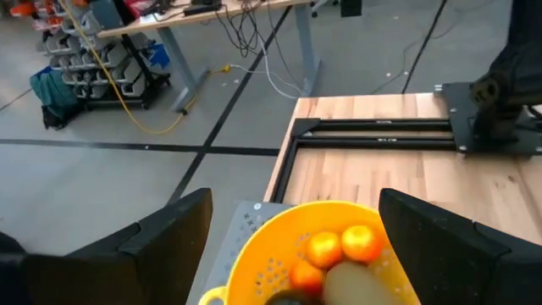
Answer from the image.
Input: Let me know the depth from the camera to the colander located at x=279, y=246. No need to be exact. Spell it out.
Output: Twenty-five centimetres.
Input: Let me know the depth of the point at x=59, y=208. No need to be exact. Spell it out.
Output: Two hundred one centimetres.
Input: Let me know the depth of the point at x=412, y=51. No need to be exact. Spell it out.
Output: Two hundred thirty-five centimetres.
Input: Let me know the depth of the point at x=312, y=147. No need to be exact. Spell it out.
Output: Sixty-one centimetres.
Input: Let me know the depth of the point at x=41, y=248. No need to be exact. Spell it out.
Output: One hundred seventy-nine centimetres.
